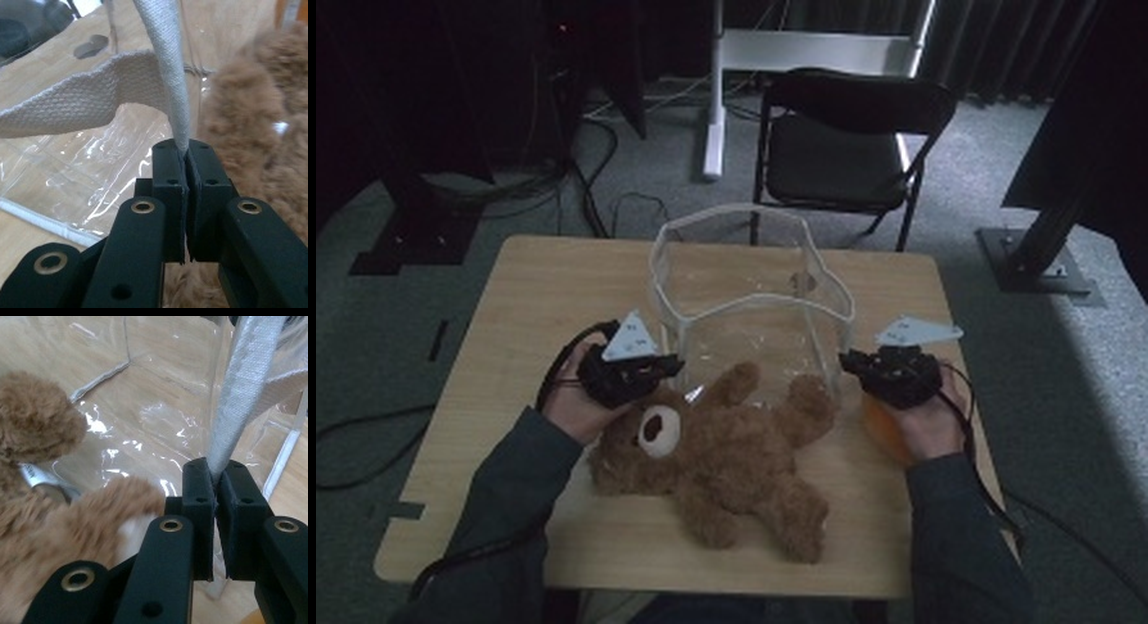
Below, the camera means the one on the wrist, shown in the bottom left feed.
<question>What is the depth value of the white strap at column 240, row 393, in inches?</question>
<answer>3.6 inches</answer>
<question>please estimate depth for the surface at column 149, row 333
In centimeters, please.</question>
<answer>44.1 centimeters</answer>
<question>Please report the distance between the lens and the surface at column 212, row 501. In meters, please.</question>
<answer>0.080 meters</answer>
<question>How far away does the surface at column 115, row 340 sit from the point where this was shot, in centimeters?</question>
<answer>42.8 centimeters</answer>
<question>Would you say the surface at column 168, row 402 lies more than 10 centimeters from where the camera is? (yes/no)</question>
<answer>Yes</answer>
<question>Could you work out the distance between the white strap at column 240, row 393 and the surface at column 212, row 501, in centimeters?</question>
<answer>3.8 centimeters</answer>
